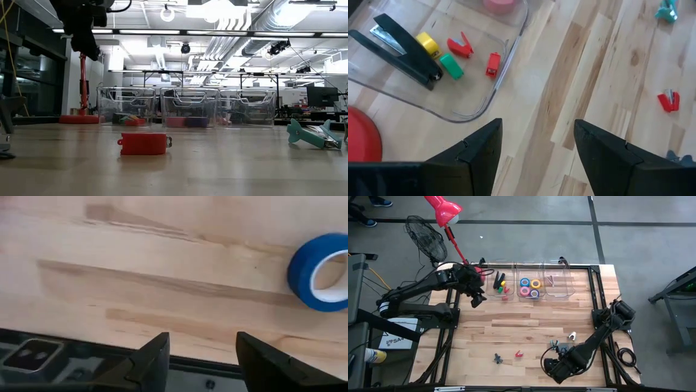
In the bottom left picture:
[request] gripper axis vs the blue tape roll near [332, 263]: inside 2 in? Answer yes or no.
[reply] no
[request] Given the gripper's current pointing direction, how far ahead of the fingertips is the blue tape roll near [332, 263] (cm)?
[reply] Looking down the gripper's axis, the fingertips are behind the blue tape roll near [332, 263] by 8.3 cm.
